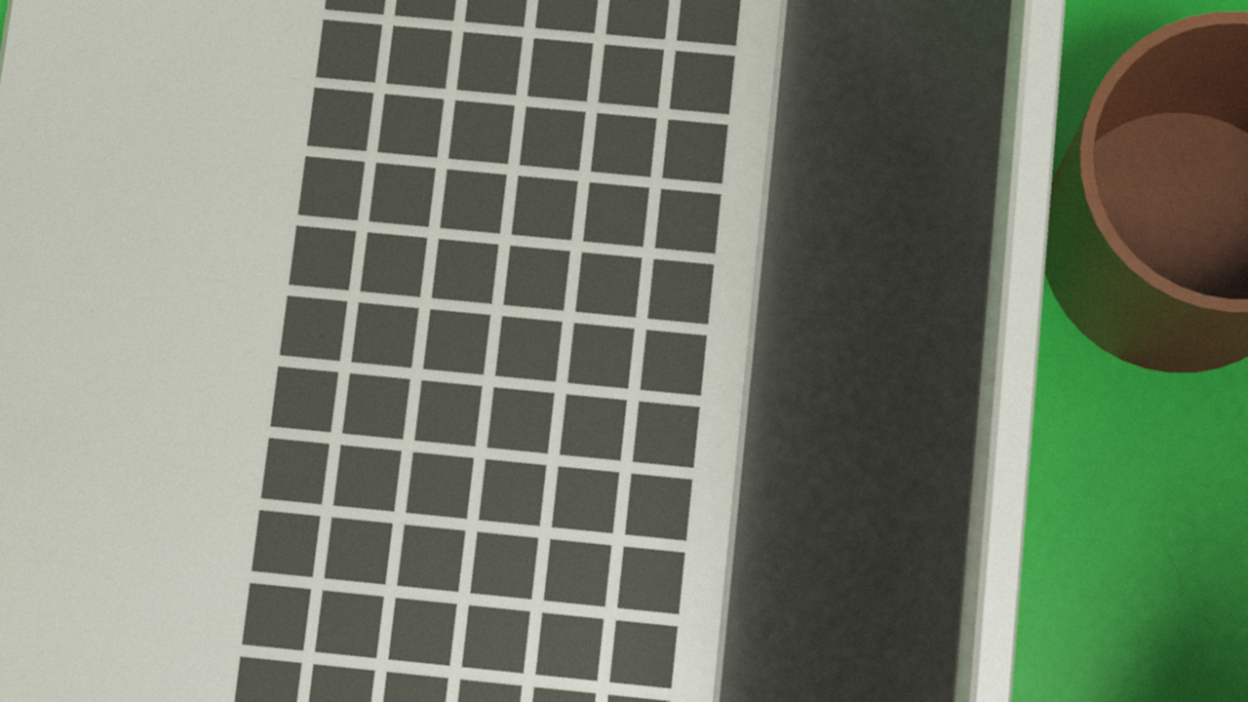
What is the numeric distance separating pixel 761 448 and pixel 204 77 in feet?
0.602

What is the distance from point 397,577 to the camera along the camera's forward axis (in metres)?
0.666

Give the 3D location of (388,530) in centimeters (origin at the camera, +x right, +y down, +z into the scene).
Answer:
(-6.1, 4.6, 66.8)

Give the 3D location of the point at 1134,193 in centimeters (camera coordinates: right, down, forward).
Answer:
(13.5, -4.2, 68.5)

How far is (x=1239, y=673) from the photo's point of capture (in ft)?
2.183

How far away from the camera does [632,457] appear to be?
670 mm

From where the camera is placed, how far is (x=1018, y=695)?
66.7cm

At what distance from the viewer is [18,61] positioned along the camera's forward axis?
69.6 centimetres

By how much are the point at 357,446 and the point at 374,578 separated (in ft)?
0.115

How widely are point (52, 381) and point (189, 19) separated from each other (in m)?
0.104

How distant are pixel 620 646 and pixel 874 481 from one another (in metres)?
0.134

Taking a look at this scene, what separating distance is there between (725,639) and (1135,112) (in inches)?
6.93

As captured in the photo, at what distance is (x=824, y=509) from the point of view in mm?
580

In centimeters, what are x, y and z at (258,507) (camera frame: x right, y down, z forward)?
(-9.5, 4.1, 67.1)

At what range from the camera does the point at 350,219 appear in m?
0.684

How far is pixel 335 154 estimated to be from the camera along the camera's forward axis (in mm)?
688

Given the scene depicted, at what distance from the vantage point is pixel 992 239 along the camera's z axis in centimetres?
49.5

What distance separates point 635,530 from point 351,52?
150 millimetres
